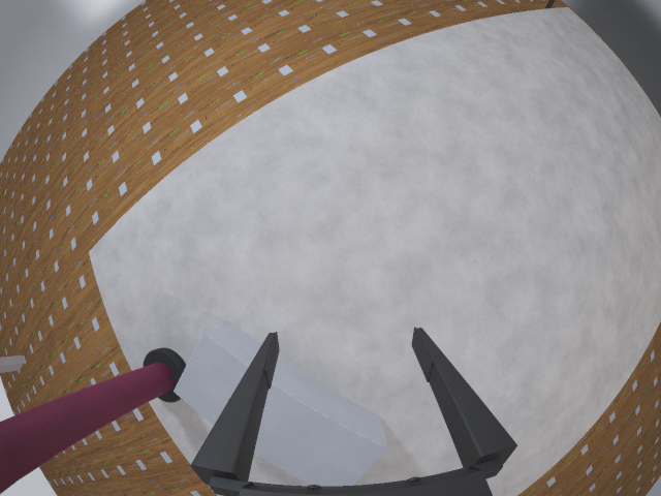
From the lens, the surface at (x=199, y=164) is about 40.6 cm away.
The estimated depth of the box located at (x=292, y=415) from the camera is 25.9 cm.
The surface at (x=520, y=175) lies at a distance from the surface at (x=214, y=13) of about 275.3 cm.
